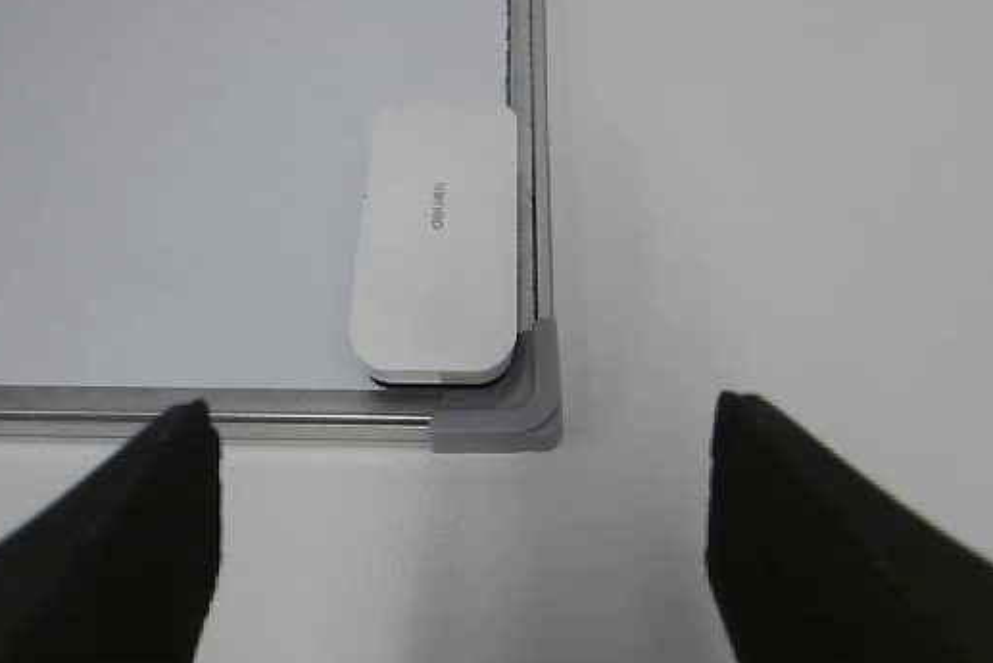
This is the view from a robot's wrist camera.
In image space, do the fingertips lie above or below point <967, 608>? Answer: Above.
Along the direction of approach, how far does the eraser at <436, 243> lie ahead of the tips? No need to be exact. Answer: 23cm.
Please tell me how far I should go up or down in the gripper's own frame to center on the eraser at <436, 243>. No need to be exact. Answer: 7cm down.
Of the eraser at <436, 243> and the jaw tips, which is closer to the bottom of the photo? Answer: The jaw tips.
